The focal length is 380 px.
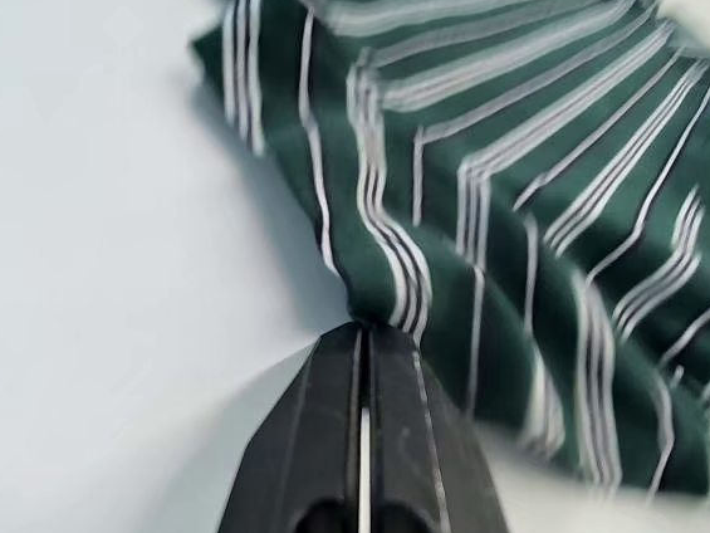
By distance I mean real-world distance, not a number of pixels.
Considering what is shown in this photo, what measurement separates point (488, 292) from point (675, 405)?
6.4cm

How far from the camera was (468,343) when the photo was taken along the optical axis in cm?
9.4

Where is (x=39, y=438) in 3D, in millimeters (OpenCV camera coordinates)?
(-61, 33, 71)

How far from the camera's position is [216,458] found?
77 millimetres

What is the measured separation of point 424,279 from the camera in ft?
0.314

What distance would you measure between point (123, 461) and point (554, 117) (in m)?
0.196

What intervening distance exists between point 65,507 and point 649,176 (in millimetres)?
222

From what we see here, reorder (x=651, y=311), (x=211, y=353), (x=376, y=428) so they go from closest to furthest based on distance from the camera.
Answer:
(x=376, y=428) → (x=211, y=353) → (x=651, y=311)

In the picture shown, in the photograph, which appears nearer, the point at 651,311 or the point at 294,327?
the point at 294,327

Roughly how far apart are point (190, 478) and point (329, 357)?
3.7 cm

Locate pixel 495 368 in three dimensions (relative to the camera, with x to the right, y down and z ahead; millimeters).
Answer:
(35, 26, 94)

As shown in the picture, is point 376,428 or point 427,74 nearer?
point 376,428

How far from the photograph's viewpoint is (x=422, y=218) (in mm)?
116

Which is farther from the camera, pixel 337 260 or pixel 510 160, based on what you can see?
pixel 510 160

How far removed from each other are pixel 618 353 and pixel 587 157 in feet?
0.295

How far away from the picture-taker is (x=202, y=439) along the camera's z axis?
0.258 feet

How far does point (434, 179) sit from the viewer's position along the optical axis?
12.5cm

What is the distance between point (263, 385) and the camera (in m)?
0.087

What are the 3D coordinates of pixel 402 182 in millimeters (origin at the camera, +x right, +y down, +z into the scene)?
(15, -26, 120)

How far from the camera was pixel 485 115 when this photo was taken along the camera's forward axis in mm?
156

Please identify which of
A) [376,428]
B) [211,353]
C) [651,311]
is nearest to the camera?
[376,428]

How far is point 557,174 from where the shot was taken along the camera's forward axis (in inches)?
5.84
